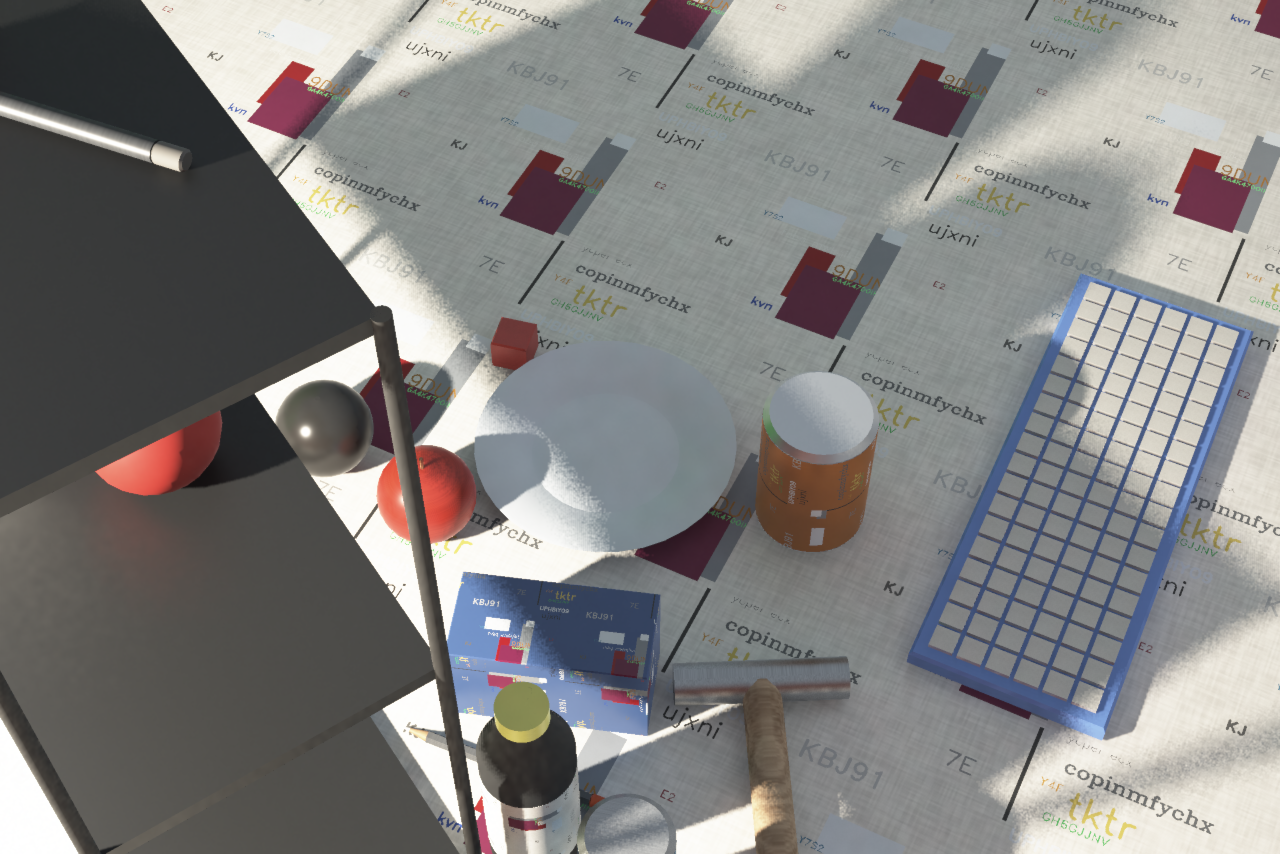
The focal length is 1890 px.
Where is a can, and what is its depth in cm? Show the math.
Position in the image: (815, 460)
Endpoints: (809, 552), (824, 371)
Size in pixels = sqrt((824 - 809)^2 + (552 - 371)^2) = 182 px
Physical size: about 12.5 cm
Distance from the camera = focal length * physical size / size in pixels = 1890 * 12.5 / 182 = 129.8 cm
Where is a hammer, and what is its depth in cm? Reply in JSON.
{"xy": [765, 725], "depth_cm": 116.1}
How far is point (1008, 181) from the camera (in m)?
1.472
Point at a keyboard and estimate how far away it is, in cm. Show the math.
Position in the image: (1083, 507)
Endpoints: (993, 467), (1177, 536)
Size in pixels = sqrt((1177 - 993)^2 + (536 - 467)^2) = 197 px
Physical size: about 12.9 cm
Distance from the camera = focal length * physical size / size in pixels = 1890 * 12.9 / 197 = 123.8 cm
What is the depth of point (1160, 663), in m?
1.216
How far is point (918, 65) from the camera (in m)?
1.551
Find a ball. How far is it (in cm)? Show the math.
Position in the image: (326, 426)
Endpoints: (301, 385), (356, 465)
Size in pixels = sqrt((356 - 301)^2 + (465 - 385)^2) = 97 px
Physical size: about 6.5 cm
Distance from the camera = focal length * physical size / size in pixels = 1890 * 6.5 / 97 = 126.6 cm
